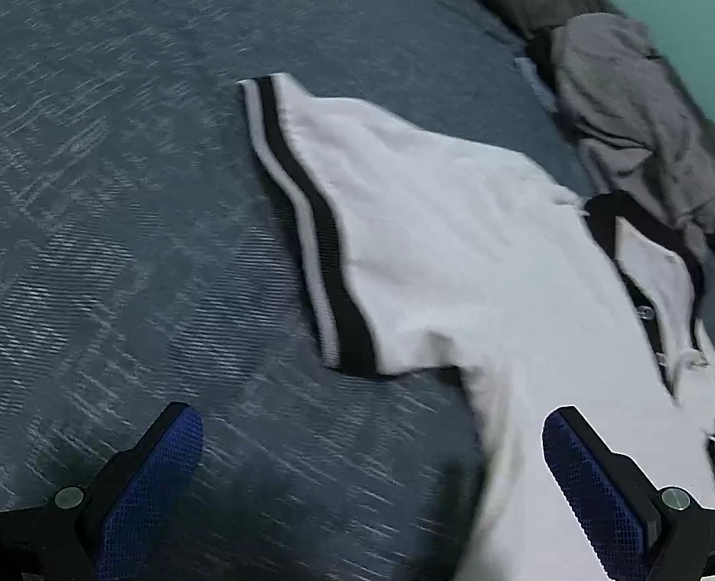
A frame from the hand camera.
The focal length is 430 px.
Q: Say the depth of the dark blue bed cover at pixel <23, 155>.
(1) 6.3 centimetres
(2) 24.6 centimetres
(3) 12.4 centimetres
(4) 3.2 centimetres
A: (3)
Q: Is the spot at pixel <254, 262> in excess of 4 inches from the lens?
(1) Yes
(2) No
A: (1)
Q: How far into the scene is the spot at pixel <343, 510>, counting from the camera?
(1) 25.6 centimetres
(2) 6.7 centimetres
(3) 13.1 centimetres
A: (3)
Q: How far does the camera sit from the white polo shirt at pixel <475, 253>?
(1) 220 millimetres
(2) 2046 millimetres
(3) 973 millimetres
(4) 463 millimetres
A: (1)
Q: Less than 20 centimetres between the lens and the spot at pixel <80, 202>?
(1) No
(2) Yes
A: (2)
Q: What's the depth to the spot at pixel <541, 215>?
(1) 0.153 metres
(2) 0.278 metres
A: (2)
